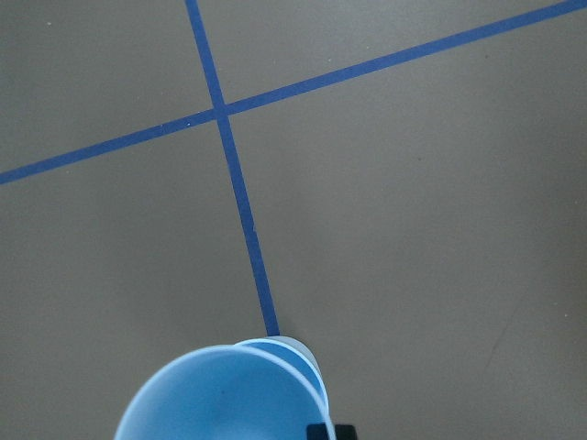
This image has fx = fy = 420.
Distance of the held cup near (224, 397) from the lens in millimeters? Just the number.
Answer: 215
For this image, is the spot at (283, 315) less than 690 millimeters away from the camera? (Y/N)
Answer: Y
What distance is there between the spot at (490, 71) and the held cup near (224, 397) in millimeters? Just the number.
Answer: 305
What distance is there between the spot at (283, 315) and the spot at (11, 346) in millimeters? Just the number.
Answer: 229
